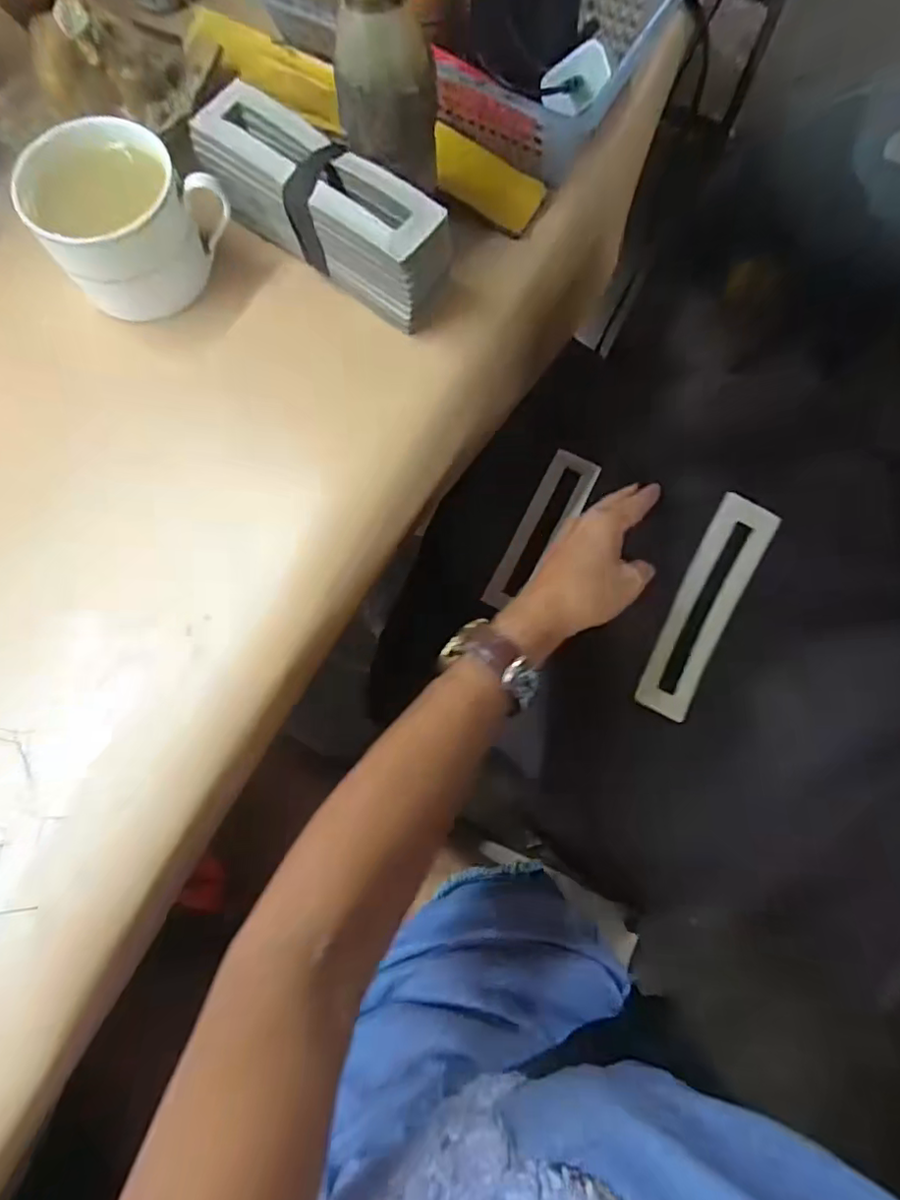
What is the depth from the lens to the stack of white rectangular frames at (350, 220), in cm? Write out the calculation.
Edge pixels: (194, 115), (445, 283)
True size across the view ≈ 17.9 cm
Size in the image = √((445 - 194)² + (283 - 115)²) = 302 px
Focal length ≈ 560 px
Depth = focal length · true size / size in the image = 560 · 17.9 / 302 = 33.2 cm
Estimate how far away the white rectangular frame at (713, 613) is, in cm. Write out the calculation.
Edge pixels: (756, 502), (654, 713)
True size across the view ≈ 16.1 cm
Size in the image = √((756 - 654)² + (713 - 502)²) = 234 px
Depth = focal length · true size / size in the image = 560 · 16.1 / 234 = 38.5 cm
